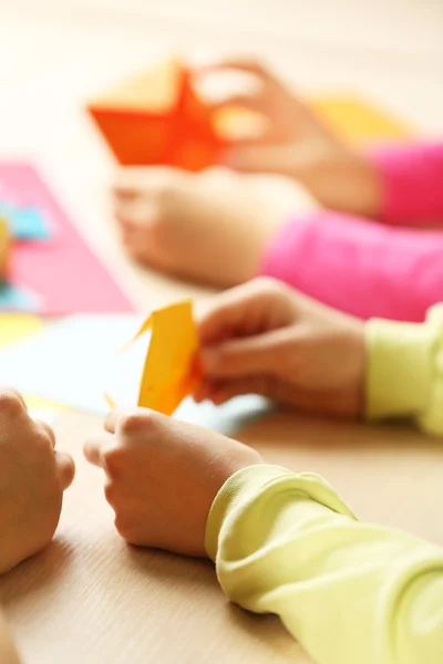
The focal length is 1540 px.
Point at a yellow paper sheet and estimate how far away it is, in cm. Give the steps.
Position in the image: (168, 359)
Edge pixels: (160, 412), (178, 302)
Size in the image = √((178 − 160)² + (412 − 302)²) = 111 px
True size ≈ 5.6 cm
Depth = focal length × true size / size in the image = 1540 × 5.6 / 111 = 77.7 cm
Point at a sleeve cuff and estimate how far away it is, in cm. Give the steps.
Position in the image: (256, 487)
Edge pixels: (209, 511), (326, 481)
Size in the image = √((326 − 209)² + (511 − 481)²) = 121 px
True size ≈ 5.4 cm
Depth = focal length × true size / size in the image = 1540 × 5.4 / 121 = 68.7 cm
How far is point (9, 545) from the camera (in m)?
0.68
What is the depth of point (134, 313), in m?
0.94
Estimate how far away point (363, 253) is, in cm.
95.8
